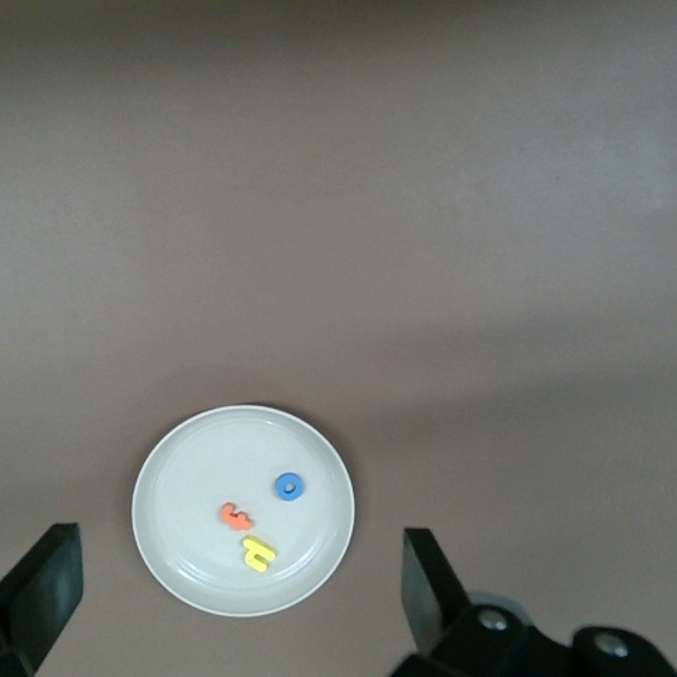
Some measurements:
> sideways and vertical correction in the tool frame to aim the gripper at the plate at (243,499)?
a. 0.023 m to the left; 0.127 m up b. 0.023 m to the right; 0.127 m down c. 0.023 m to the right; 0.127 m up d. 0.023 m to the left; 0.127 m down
d
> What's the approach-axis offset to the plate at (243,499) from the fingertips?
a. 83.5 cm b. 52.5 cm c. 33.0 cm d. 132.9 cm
c
